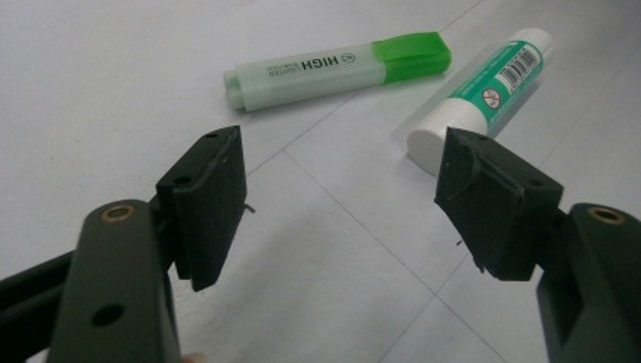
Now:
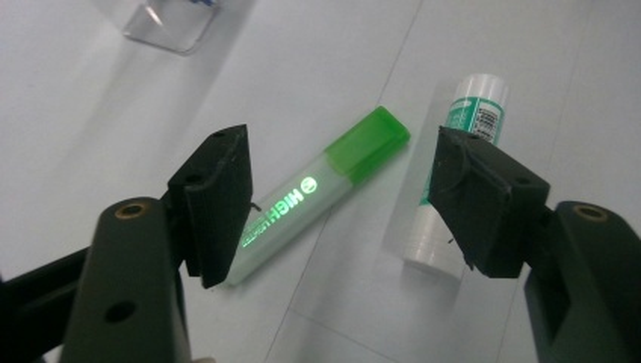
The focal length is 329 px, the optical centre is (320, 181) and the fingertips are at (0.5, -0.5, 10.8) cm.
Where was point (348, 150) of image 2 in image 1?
[393, 47]
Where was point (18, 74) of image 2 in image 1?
out of view
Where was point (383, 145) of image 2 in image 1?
[426, 55]
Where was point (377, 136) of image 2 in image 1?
[422, 47]
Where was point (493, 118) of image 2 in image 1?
[533, 60]
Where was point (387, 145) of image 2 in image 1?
[430, 57]
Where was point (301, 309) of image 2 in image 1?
[294, 154]
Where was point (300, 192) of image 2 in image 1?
[337, 59]
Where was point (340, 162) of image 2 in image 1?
[383, 52]
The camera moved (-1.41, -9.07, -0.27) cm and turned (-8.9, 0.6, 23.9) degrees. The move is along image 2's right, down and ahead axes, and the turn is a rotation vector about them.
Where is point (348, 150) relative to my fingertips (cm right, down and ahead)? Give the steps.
Match in image 1: (393, 47)
Lens distortion: small
Corrected for the turn = (393, 47) rotated by (8.9, -0.6, -23.9) degrees = (319, -35)
Parallax in y = -35 - 150 = -185 px
Pixels from centre = -35 - 181 = -216 px
Depth = (focal length * move down - pixels from centre * move ahead) / parallax = (329 * (-9.07) - (-216) * (-0.27)) / (-185) = (-2984.03 - 58.32) / (-185) = -3042.35 / (-185) = 16.4 cm
Right of the camera = (x - centre x) * depth / focal length = (348 - 320) * 16.4 / 329 = 1.4 cm
Down from the camera = (y - centre y) * depth / focal length = (150 - 181) * 16.4 / 329 = -1.5 cm
Offset = (right, down, depth) - fingertips = (1.4, -1.5, 16.4) - (0.5, -0.5, 10.8) = (0.9, -1.0, 5.6) cm
Between the fingers? no
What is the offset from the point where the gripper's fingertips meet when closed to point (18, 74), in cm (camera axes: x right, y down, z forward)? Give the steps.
Match in image 1: out of view, so can't triangulate
Depth by eye ~ 22.4 cm
Right of the camera = (x - centre x) * depth / focal length = (18 - 320) * 22.4 / 329 = -20.6 cm
Down from the camera = (y - centre y) * depth / focal length = (74 - 181) * 22.4 / 329 = -7.3 cm
Offset = (right, down, depth) - fingertips = (-20.6, -7.3, 22.4) - (0.5, -0.5, 10.8) = (-21.1, -6.8, 11.6) cm
Between the fingers? no
